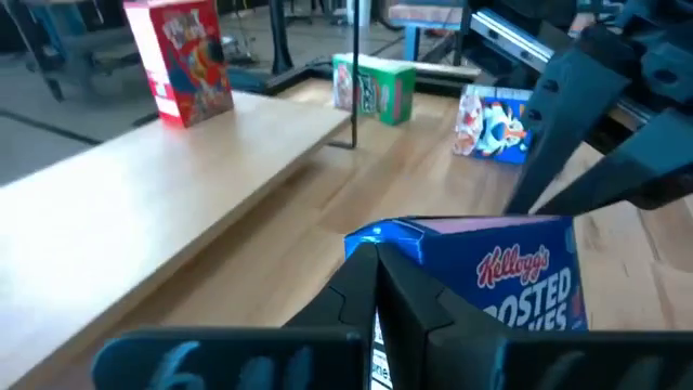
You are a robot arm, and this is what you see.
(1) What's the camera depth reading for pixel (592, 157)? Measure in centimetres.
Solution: 41.3 centimeters
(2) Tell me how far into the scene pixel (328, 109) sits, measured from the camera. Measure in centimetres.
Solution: 41.8 centimeters
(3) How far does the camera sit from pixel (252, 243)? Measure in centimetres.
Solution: 29.5 centimeters
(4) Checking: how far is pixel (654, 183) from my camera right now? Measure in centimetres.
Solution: 14.3 centimeters
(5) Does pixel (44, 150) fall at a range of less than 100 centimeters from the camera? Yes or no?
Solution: No
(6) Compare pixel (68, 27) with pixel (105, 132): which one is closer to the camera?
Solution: Pixel (105, 132)
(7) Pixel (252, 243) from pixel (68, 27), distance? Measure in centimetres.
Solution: 378.5 centimeters
